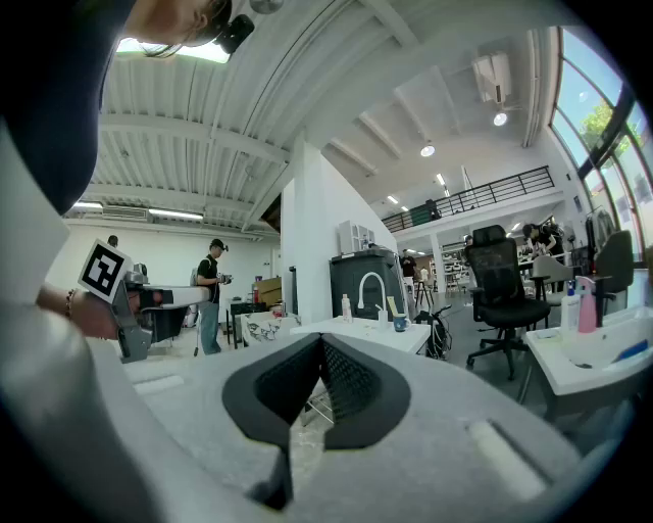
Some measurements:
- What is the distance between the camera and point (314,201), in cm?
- I'd say 144.4 cm.
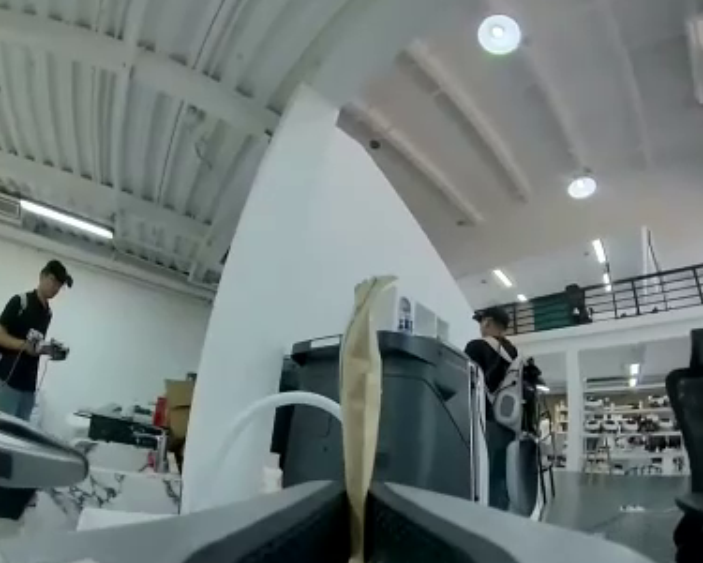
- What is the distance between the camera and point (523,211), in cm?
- I'd say 569.6 cm.
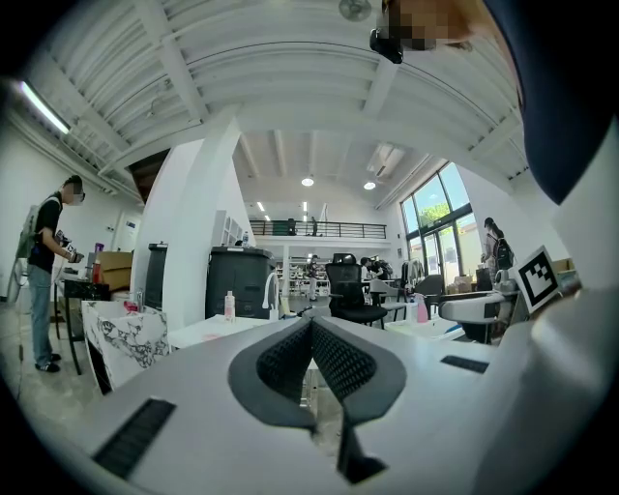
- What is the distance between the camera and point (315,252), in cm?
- I'd say 678.7 cm.
